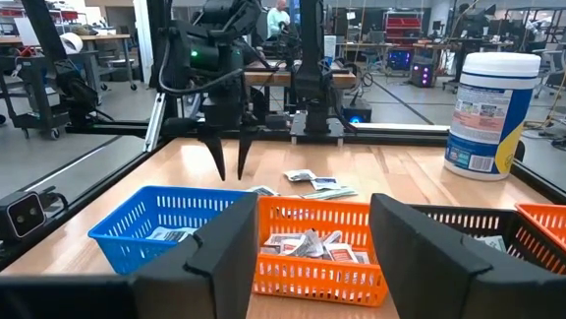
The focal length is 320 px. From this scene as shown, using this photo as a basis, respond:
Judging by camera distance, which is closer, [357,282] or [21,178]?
[357,282]

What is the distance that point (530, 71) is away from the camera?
0.48 m

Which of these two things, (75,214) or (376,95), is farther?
(376,95)

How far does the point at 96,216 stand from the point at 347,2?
4.37 m

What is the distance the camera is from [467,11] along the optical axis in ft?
12.22

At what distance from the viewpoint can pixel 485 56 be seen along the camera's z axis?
510 mm

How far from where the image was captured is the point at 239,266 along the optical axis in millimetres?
79

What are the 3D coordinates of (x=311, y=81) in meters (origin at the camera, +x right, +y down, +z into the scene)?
(0.063, -0.170, 0.696)

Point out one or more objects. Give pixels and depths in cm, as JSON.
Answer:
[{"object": "blue bin", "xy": [151, 217], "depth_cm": 41.4}]

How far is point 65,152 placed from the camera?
257.9cm

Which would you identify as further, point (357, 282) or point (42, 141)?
point (42, 141)

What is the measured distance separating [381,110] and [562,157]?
133.0cm

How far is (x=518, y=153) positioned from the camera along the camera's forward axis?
0.61 meters

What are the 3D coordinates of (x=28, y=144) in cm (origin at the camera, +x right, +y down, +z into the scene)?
(-222.3, -13.3, 272.9)

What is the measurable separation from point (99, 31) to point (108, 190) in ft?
13.70

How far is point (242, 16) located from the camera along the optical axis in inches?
17.27

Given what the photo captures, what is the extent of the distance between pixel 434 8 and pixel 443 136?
4168 millimetres

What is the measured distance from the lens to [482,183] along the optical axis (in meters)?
0.56
